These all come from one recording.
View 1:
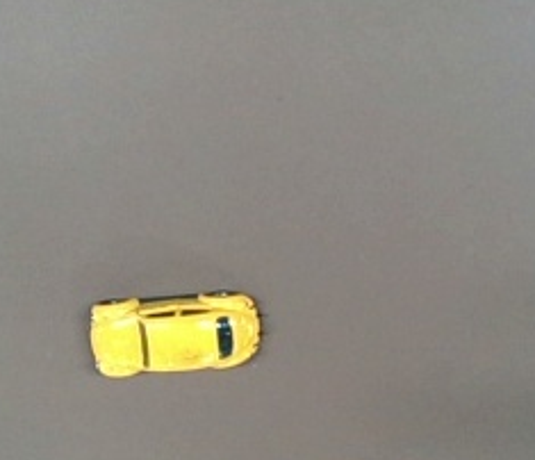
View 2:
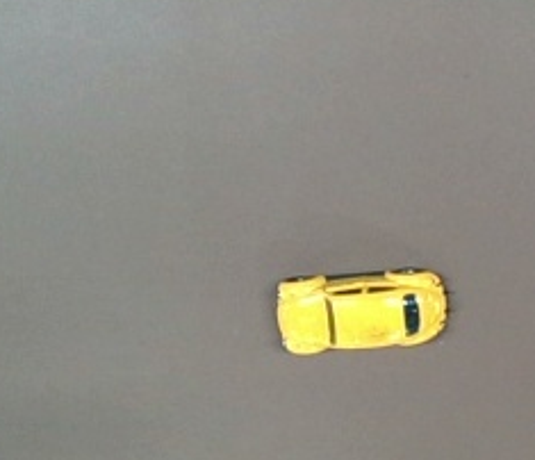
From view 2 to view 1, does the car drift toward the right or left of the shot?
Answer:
Left.
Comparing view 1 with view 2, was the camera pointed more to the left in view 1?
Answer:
No.
